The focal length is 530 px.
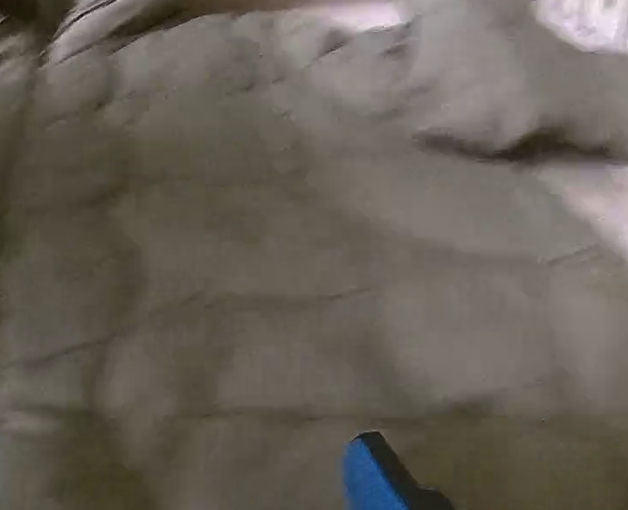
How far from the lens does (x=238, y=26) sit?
393mm

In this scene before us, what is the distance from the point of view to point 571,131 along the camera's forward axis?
27.7 centimetres

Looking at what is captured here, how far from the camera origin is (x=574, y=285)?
0.185 meters

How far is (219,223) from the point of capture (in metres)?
0.217

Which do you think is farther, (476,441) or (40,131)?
(40,131)

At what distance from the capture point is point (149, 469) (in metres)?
0.134

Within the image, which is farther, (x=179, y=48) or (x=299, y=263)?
(x=179, y=48)

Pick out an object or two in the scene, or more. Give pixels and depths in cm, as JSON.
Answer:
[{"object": "jacket", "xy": [221, 259], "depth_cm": 19.7}]

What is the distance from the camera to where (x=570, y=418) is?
15.4 cm

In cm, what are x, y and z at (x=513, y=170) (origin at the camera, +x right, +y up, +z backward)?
(9.8, 4.0, -24.1)

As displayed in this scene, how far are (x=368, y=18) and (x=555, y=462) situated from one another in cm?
48.6

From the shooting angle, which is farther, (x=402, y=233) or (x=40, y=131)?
(x=40, y=131)

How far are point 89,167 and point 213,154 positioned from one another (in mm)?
65

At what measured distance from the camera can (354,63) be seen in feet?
1.088

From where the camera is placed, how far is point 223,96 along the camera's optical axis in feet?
1.029

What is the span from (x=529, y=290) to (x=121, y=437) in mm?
149

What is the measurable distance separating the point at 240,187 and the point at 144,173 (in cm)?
5.1

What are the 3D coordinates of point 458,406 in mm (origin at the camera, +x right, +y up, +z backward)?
(47, -45, -157)
